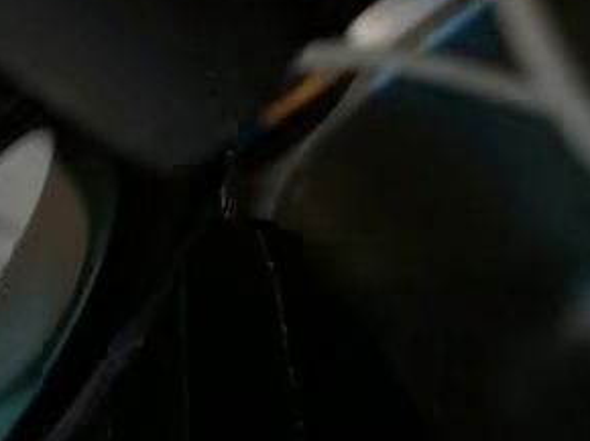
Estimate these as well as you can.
Which is nearest the camera out of the point at x=389, y=173 and the point at x=287, y=389?
The point at x=287, y=389.
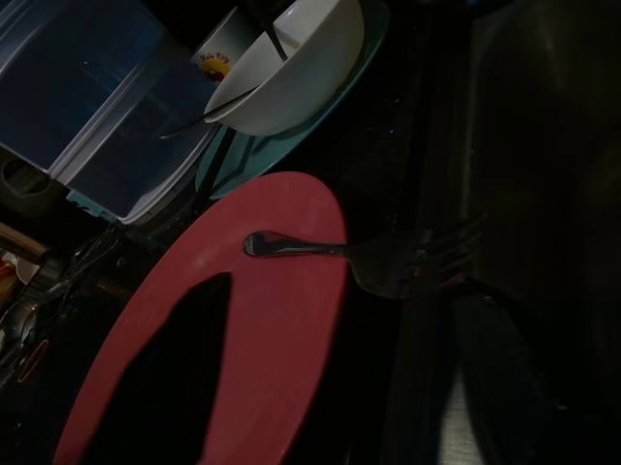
Which is nearest the camera out of the point at x=252, y=126 and the point at x=54, y=269?
The point at x=252, y=126.
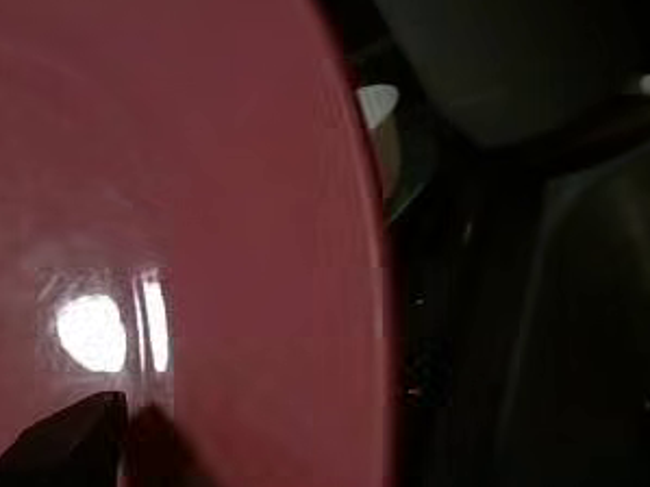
Which is nearest the camera out of the point at x=309, y=90 and the point at x=607, y=290?
The point at x=309, y=90.
